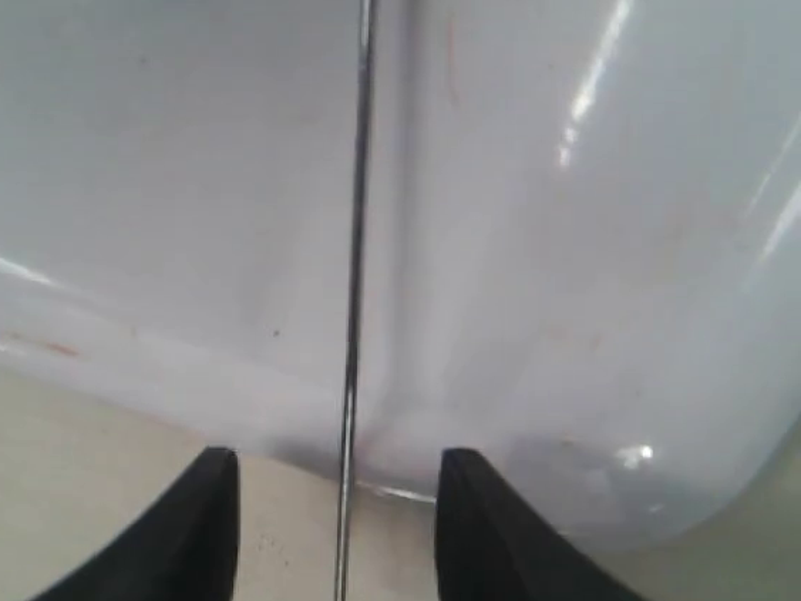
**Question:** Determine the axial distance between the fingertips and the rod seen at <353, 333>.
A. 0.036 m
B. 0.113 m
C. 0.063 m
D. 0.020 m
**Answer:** D

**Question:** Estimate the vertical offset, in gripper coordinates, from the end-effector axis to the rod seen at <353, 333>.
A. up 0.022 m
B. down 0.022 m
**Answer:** A

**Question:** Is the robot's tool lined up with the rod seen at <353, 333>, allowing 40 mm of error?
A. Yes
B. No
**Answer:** A

